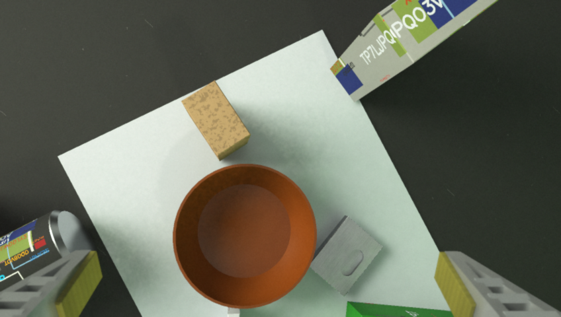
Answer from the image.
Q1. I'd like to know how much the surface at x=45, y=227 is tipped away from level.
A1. 38°.

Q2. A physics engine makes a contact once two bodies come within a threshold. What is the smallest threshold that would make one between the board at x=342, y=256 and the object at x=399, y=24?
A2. 4.7 in.

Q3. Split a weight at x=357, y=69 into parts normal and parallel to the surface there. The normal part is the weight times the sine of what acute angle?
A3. 0°.

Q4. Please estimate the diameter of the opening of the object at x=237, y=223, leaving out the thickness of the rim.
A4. 4.9 in.

